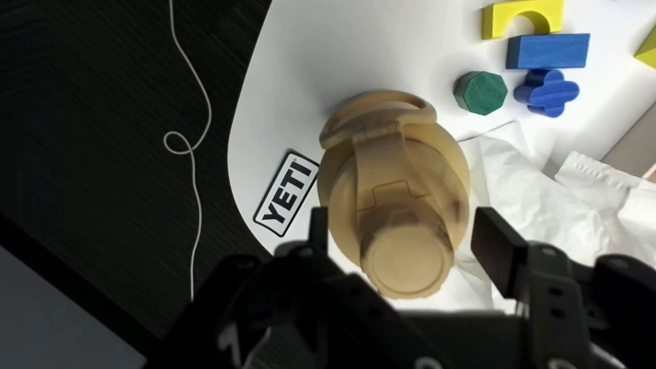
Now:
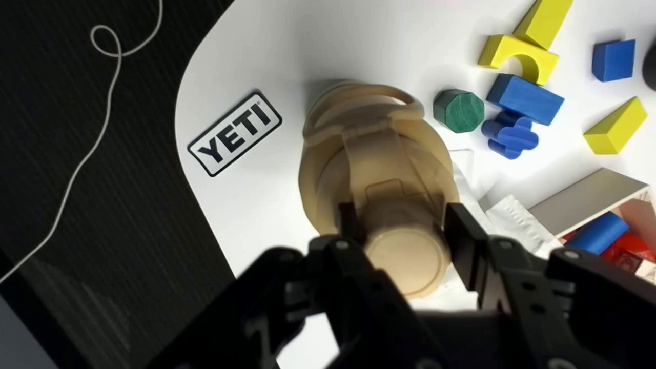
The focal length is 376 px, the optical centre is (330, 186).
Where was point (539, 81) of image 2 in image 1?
[552, 29]
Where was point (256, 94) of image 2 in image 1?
[291, 153]
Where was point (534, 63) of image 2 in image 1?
[539, 14]
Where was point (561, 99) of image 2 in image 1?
[586, 35]
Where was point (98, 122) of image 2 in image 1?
[193, 210]
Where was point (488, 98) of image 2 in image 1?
[507, 67]
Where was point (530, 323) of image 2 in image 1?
on the gripper
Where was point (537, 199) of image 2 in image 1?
[610, 142]
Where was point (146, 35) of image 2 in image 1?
[204, 125]
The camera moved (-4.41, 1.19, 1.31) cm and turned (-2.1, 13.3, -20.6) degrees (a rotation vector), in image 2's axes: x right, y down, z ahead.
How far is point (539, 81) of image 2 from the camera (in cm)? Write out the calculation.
Match in image 1: (552, 29)
Lens distortion: small
Without the rotation = (552, 29) rotated by (2.1, -13.3, 20.6) degrees = (488, 97)
Parallax in x = 488 − 539 = -51 px
Pixels from centre = 488 − 330 = 158 px
Depth = (focal length × move right − pixels from centre × move ahead) / parallax = (376 × (-4.41) − 158 × 1.31) / (-51) = (-1658.16 − 206.98) / (-51) = -1865.14 / (-51) = 36.6 cm
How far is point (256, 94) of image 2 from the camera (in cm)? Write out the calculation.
Match in image 1: (291, 153)
Lens distortion: small
Without the rotation = (291, 153) rotated by (2.1, -13.3, 20.6) degrees = (218, 109)
Parallax in x = 218 − 256 = -38 px
Pixels from centre = 218 − 330 = -112 px
Depth = (focal length × move right − pixels from centre × move ahead) / parallax = (376 × (-4.41) − (-112) × 1.31) / (-38) = (-1658.16 − (-146.72)) / (-38) = -1511.44 / (-38) = 39.8 cm
